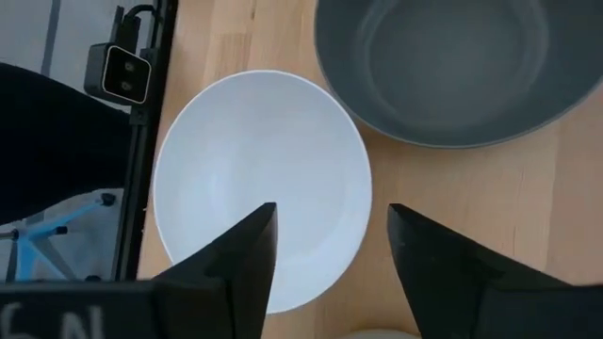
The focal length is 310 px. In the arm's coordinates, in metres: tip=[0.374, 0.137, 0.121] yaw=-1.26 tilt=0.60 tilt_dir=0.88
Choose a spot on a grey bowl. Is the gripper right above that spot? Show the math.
Grey bowl: at (452, 65)
Where the gripper would land: (365, 218)
Offset right in the image ~ 0.059 m
Offset up in the image ~ 0.109 m
Image right, in the arm's axes = (cos(yaw), sin(yaw)) = (cos(-1.26), sin(-1.26)) = (0.306, -0.952)
Image up, in the arm's axes = (-sin(yaw), cos(yaw)) = (0.952, 0.306)
Move = offset right * image right + offset up * image up = 0.059 * (0.306, -0.952) + 0.109 * (0.952, 0.306) = (0.122, -0.023) m
Goal = tip + move = (0.374, 0.137) + (0.122, -0.023) = (0.496, 0.114) m
Length of the move = sqrt(0.122**2 + (-0.023)**2) = 0.124 m
Lined up (within 0.02 m)? 0.124 >= 0.02, so no
